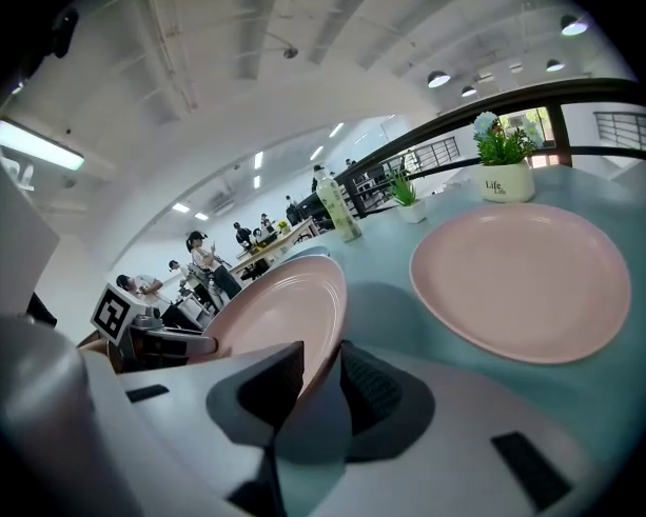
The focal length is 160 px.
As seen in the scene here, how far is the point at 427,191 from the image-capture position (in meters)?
3.566

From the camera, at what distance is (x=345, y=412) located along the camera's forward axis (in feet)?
0.341

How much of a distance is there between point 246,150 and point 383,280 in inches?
113.78

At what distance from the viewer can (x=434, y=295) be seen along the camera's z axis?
15.2 centimetres

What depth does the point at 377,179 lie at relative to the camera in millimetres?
3837

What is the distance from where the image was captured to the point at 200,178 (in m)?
1.919

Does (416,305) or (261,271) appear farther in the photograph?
(261,271)

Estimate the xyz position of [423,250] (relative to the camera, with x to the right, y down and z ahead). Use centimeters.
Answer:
(14.0, -1.3, 20.1)

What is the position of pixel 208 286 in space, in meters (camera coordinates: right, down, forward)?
(-1.678, 0.400, 2.006)

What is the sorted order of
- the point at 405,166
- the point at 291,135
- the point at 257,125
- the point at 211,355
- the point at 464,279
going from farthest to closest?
1. the point at 405,166
2. the point at 291,135
3. the point at 257,125
4. the point at 211,355
5. the point at 464,279

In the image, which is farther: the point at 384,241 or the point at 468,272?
the point at 384,241

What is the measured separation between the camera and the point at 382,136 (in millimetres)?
4490

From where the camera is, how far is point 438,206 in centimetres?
35.1

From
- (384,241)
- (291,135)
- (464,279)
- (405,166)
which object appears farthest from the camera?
(405,166)

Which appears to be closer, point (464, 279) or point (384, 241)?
point (464, 279)

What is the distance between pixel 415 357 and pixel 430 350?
0.016 metres

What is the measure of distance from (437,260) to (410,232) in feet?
0.483

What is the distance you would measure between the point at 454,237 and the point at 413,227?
0.134 meters

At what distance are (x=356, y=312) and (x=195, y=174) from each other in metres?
2.904

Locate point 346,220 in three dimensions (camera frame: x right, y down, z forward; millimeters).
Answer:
(65, -108, 443)

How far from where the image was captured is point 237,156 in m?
2.087

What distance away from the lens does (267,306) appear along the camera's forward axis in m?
0.217

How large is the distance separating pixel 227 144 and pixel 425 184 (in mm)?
4540
